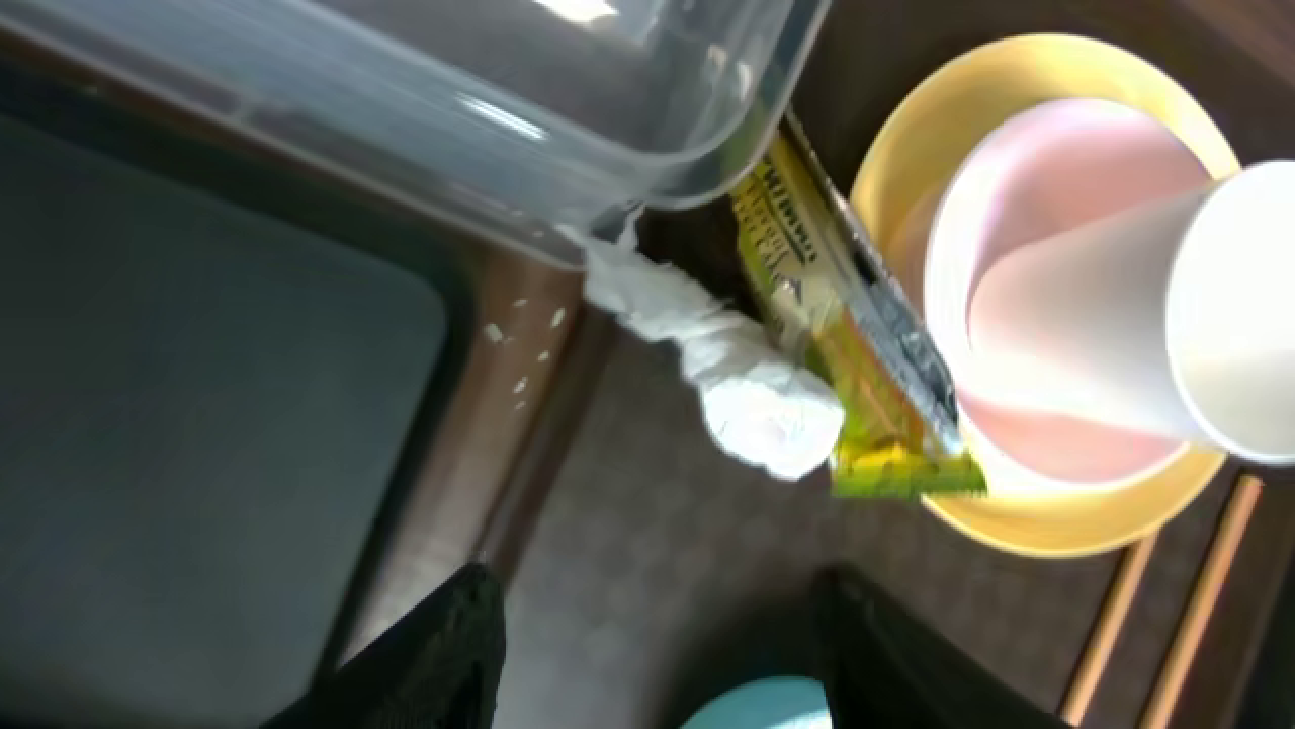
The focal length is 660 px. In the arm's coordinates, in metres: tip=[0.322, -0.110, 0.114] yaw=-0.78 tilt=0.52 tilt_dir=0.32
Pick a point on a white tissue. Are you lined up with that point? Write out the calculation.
White tissue: pixel (771, 408)
Going straight down, the gripper lands at: (556, 471)
Offset right in the image ≈ 0.062 m
Offset up in the image ≈ 0.022 m
Image right, in the arm's axes = (cos(yaw), sin(yaw)) = (cos(-0.78), sin(-0.78)) = (0.711, -0.703)
Image up, in the arm's axes = (-sin(yaw), cos(yaw)) = (0.703, 0.711)
Move = offset right * image right + offset up * image up = 0.062 * (0.711, -0.703) + 0.022 * (0.703, 0.711) = (0.060, -0.028) m
Goal = tip + move = (0.322, -0.110) + (0.060, -0.028) = (0.382, -0.138) m
Distance to move = sqrt(0.060^2 + (-0.028)^2) = 0.066 m
Lined up (within 0.02 m)? 0.066 >= 0.02, so no
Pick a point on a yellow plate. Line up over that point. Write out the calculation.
Yellow plate: pixel (1026, 69)
Going straight down, the gripper lands at: (556, 471)
Offset right in the image ≈ 0.164 m
Offset up in the image ≈ 0.141 m
Image right, in the arm's axes = (cos(yaw), sin(yaw)) = (cos(-0.78), sin(-0.78)) = (0.711, -0.703)
Image up, in the arm's axes = (-sin(yaw), cos(yaw)) = (0.703, 0.711)
Move = offset right * image right + offset up * image up = 0.164 * (0.711, -0.703) + 0.141 * (0.703, 0.711) = (0.216, -0.015) m
Goal = tip + move = (0.322, -0.110) + (0.216, -0.015) = (0.538, -0.125) m
Distance to move = sqrt(0.216^2 + (-0.015)^2) = 0.217 m
Already lined up (within 0.02 m)? 0.217 >= 0.02, so no
